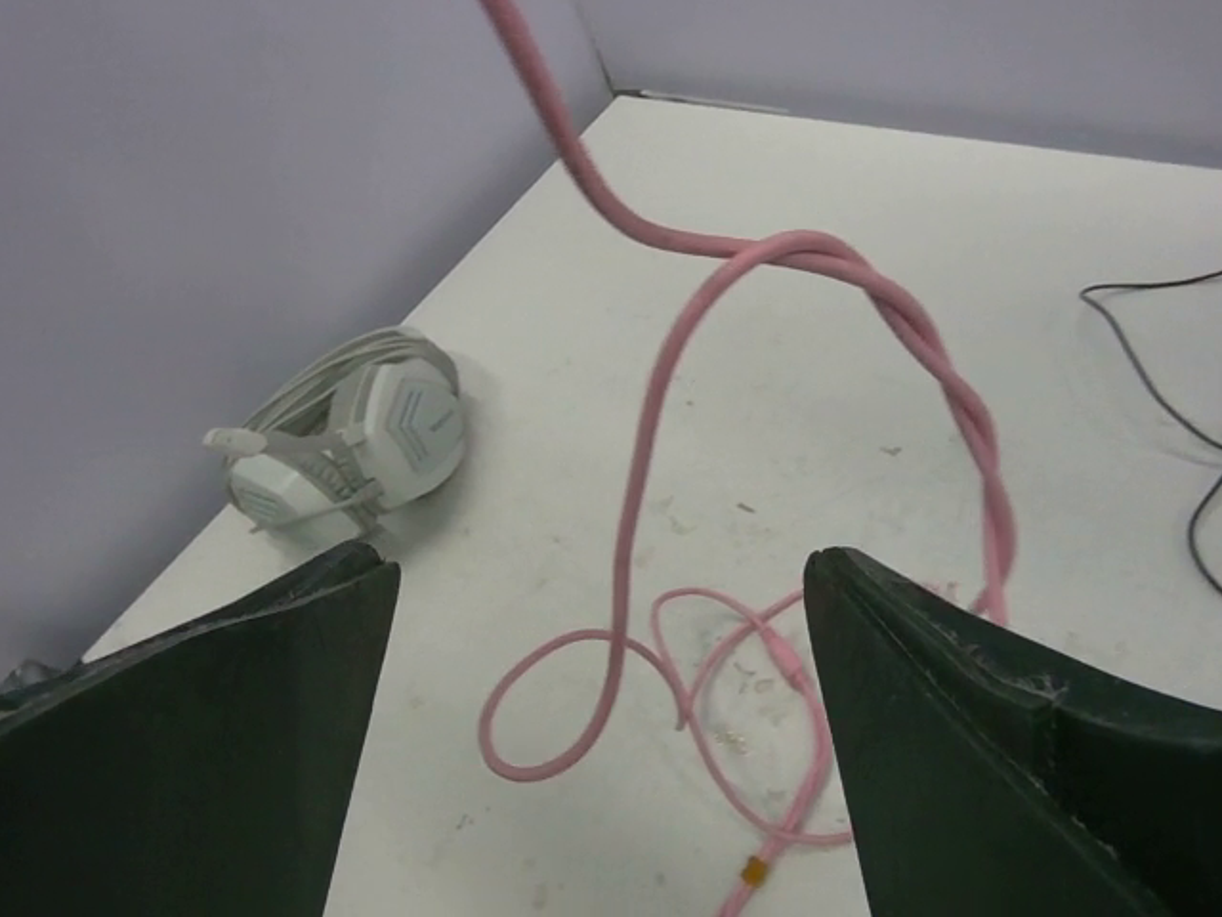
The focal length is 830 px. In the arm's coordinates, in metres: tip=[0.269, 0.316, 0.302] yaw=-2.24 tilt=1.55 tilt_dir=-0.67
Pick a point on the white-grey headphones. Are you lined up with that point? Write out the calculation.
White-grey headphones: pixel (352, 444)
Going straight down, the gripper lands at: (840, 892)
Gap right in the picture ~ -0.244 m
Gap up in the picture ~ 0.255 m
Picture right, in the arm's axes = (cos(yaw), sin(yaw)) = (cos(-2.24), sin(-2.24)) = (-0.620, -0.784)
Picture up, in the arm's axes = (-sin(yaw), cos(yaw)) = (0.784, -0.620)
Move = gap right * picture right + gap up * picture up = -0.244 * (-0.620, -0.784) + 0.255 * (0.784, -0.620) = (0.351, 0.033) m
Target = tip + move = (0.269, 0.316) + (0.351, 0.033) = (0.620, 0.349) m
Length of the move = sqrt(0.351**2 + 0.033**2) = 0.353 m
Lined up (within 0.02 m)? 0.353 >= 0.02, so no
